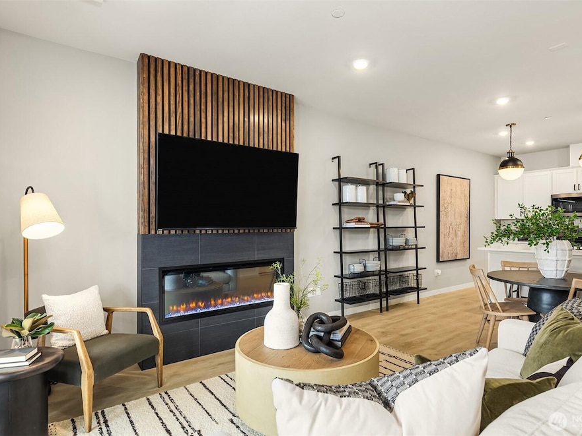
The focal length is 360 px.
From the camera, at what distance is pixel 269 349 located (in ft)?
7.39

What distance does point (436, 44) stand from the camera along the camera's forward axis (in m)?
2.99

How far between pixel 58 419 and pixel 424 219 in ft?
18.0

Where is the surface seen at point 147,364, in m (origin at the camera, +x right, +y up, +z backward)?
(-1.27, -1.30, -3.27)

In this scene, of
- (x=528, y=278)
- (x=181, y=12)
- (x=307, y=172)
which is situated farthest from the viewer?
(x=307, y=172)

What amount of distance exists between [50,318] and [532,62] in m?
4.54

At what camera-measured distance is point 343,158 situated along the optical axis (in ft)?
16.6

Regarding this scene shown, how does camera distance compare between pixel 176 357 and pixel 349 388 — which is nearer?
pixel 349 388

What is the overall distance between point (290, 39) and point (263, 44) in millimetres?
241

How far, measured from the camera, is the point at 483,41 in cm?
293

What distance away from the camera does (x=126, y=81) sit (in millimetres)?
3443

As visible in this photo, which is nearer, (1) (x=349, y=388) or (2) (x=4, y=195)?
(1) (x=349, y=388)

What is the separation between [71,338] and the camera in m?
2.63

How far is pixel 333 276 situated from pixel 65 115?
11.4 ft

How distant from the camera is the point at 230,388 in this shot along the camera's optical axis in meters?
2.79

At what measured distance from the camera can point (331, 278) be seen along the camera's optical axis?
4.90 metres

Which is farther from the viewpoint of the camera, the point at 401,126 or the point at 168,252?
the point at 401,126

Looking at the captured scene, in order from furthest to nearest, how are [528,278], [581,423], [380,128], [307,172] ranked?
[380,128] → [307,172] → [528,278] → [581,423]

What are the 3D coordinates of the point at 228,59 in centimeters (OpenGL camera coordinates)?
(-56, 146, -335)

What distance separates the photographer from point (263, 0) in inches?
96.7

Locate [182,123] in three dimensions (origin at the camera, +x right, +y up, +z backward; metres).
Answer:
(-1.02, 0.90, -3.49)

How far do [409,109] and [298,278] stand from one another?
2610 mm

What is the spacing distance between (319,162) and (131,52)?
2.46 m
